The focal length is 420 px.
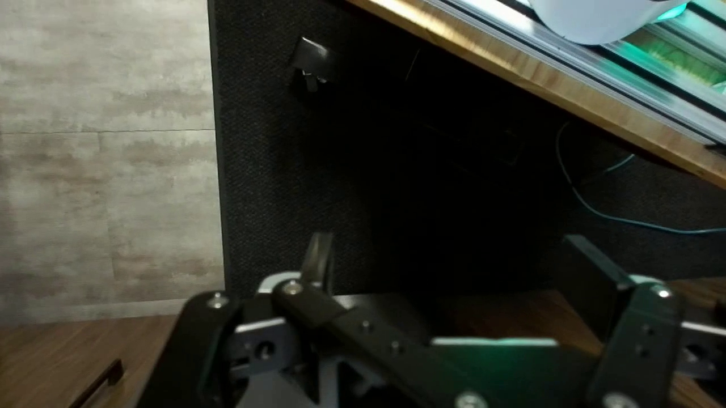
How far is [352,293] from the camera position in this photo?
1.14 metres

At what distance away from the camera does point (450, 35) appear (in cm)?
42.2

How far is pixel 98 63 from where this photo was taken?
99.3 cm

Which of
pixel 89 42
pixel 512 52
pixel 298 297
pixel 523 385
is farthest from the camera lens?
pixel 89 42

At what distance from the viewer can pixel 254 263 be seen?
3.605ft

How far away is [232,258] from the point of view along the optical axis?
109.2 centimetres

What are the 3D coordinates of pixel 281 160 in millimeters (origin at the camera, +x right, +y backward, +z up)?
(-220, -1082, 116)

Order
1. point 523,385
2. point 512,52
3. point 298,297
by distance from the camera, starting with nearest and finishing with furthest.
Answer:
point 523,385 < point 298,297 < point 512,52

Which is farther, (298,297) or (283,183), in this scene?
(283,183)

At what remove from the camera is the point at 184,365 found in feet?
0.28

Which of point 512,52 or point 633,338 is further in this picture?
point 512,52

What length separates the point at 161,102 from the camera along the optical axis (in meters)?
1.02

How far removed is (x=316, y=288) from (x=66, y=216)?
1.15 meters

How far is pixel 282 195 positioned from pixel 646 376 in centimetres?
105.1

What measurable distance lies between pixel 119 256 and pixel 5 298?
28.6cm

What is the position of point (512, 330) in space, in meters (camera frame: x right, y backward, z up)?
(0.321, -0.914, -0.274)

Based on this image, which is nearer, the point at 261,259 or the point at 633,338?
the point at 633,338

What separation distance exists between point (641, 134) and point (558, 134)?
777 mm

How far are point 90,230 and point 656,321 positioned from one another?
1.20 m

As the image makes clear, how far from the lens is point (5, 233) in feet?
3.30

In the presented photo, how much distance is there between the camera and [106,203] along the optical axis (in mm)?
1028

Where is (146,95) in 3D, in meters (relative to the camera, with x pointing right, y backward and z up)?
(-0.534, -1.014, 0.268)

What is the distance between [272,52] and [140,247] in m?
0.60
